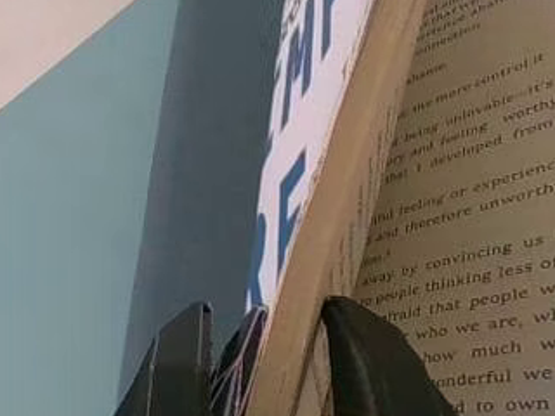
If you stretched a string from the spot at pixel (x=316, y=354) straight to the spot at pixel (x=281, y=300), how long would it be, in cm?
1.3 cm.

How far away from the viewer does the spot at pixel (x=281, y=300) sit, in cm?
10.4 cm.

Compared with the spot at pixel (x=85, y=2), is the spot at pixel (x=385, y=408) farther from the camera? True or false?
False.

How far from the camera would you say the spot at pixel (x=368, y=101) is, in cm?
10.9 cm.

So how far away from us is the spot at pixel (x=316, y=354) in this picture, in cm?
11.1 cm.

